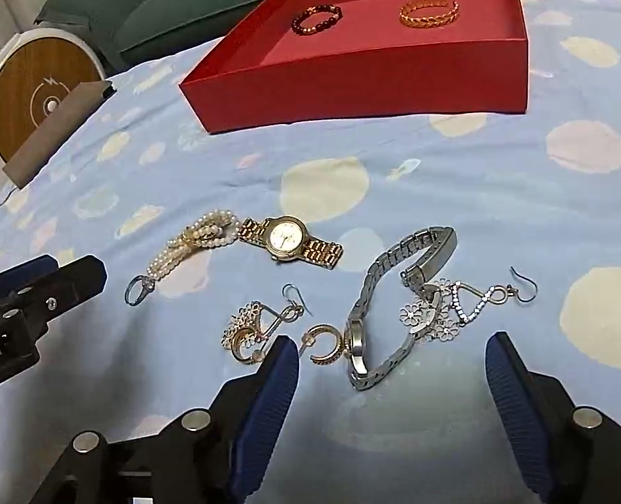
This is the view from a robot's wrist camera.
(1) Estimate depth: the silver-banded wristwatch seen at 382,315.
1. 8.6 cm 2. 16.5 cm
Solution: 2
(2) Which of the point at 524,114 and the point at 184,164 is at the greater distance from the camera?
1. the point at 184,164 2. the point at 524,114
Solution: 1
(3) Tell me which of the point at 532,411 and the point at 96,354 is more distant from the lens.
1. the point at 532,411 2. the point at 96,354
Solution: 2
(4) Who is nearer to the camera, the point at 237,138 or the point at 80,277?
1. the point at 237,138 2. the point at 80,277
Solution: 2
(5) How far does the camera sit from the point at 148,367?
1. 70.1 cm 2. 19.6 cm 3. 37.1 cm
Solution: 2
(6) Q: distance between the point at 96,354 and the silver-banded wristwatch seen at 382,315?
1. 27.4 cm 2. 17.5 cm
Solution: 2
